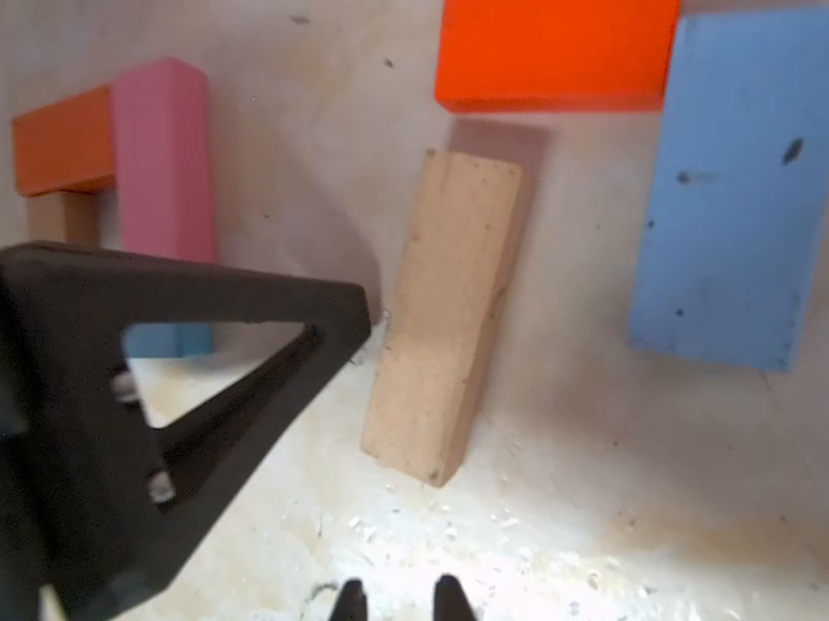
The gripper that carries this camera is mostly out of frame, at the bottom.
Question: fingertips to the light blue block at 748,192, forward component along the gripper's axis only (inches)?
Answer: Roughly 1.3 in.

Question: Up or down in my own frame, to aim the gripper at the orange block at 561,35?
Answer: In the gripper's own frame, the vertical direction toward the orange block at 561,35 is up.

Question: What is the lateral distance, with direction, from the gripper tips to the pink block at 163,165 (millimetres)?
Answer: 72 mm to the left to line up with the pink block at 163,165.

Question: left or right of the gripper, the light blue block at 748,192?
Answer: I'm going with right.

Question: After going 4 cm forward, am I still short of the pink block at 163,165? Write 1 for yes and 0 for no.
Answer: 1

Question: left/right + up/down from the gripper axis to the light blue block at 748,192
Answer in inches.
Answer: To center the light blue block at 748,192 on the tool axis, the gripper moves 2.6 in to the right and 2.6 in up.

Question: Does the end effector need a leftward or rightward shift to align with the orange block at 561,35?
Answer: Right, as far as I can tell.

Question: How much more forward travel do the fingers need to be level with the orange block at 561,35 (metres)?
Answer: That'd be 0.061 m.

